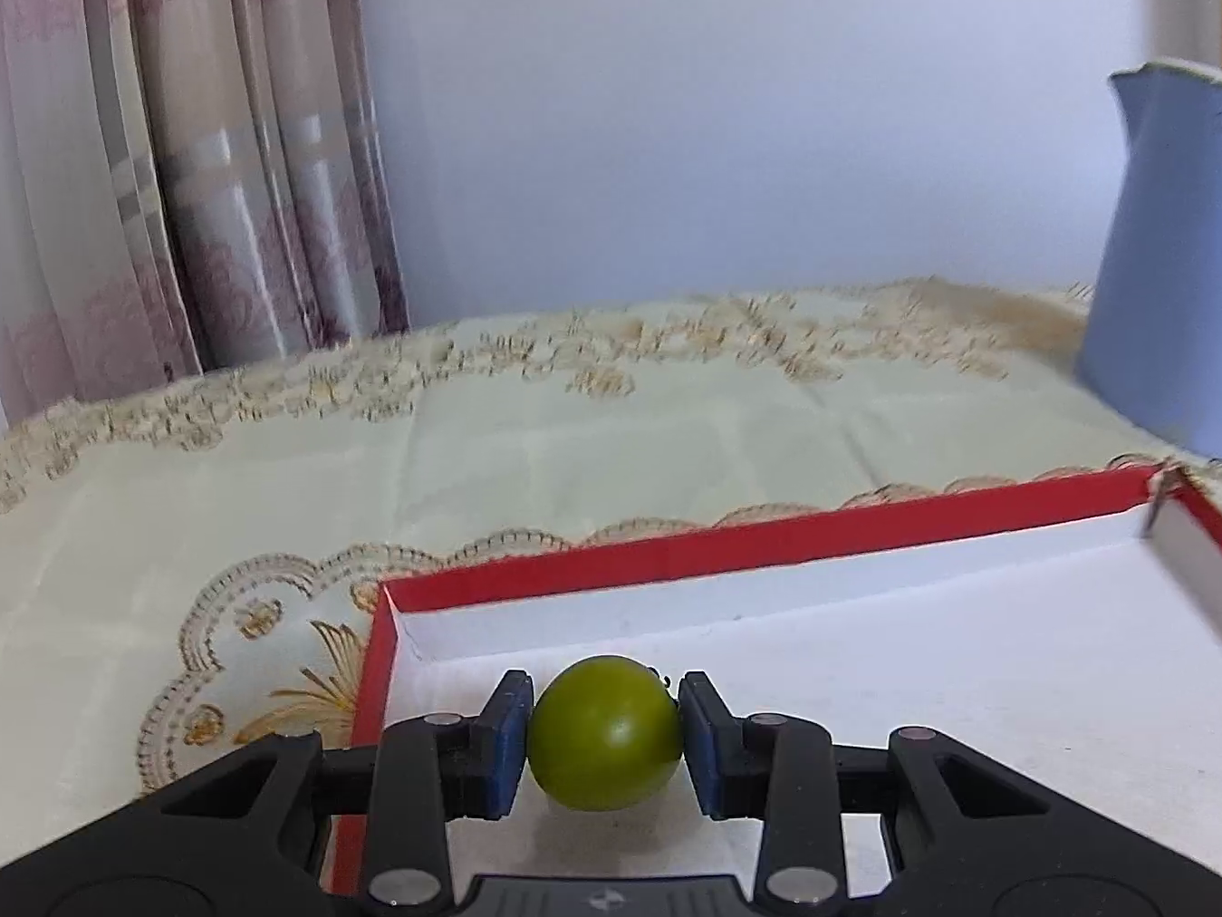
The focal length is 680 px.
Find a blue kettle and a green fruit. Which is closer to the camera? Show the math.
Blue kettle: pixel (1156, 324), depth ≈ 28.7 cm
Green fruit: pixel (602, 742), depth ≈ 12.5 cm
Depths: 12.5 < 28.7
Closer: green fruit
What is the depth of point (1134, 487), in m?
0.221
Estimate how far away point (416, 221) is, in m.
1.053
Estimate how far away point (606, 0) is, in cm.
78.3
